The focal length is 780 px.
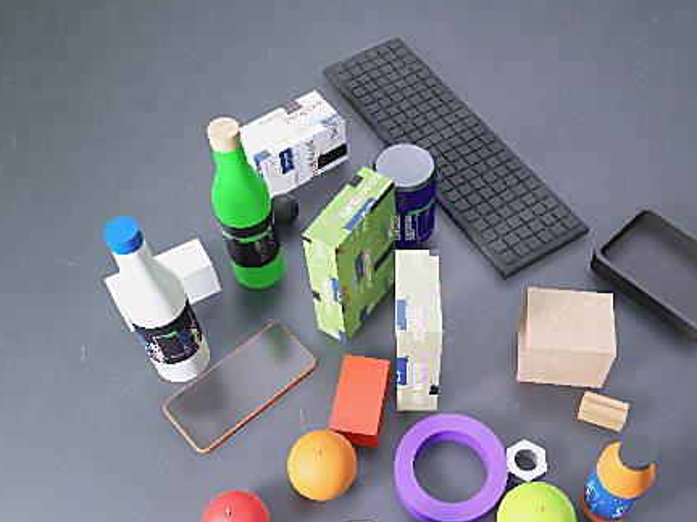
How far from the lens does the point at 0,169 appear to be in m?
1.07

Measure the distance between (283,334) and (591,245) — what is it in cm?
39.0

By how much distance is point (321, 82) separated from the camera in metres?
1.14

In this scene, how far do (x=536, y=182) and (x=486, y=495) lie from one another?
0.42m

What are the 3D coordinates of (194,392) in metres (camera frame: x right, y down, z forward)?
(-0.165, 0.142, 0.850)

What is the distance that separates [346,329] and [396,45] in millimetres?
494

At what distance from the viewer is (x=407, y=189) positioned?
0.87 metres

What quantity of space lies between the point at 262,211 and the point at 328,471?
0.921 ft

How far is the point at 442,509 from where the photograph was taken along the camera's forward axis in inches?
29.12

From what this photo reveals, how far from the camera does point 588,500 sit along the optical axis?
2.405 ft

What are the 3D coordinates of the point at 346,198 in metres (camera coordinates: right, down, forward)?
(-0.001, -0.061, 0.778)

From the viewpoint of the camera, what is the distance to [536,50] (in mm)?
1158

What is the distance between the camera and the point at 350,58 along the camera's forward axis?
1.15 metres

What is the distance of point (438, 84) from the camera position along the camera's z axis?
3.626ft
